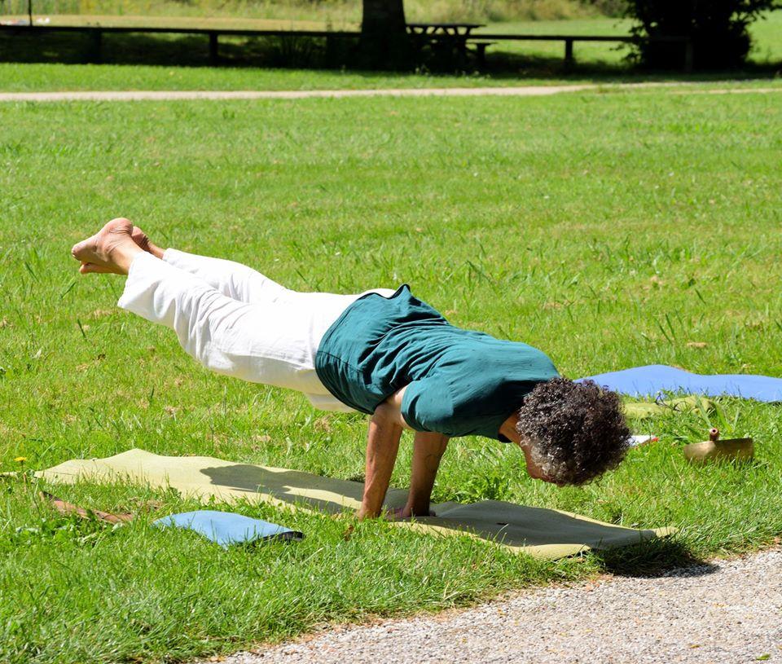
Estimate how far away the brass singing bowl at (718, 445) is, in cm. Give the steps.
Edges: (683, 447), (753, 444)
Actual size ≈ 27.8 cm
Apparent size = √((753 - 683)² + (447 - 444)²) = 70 px
Focal length ≈ 2360 px
Depth = focal length × actual size / apparent size = 2360 × 27.8 / 70 = 937.3 cm
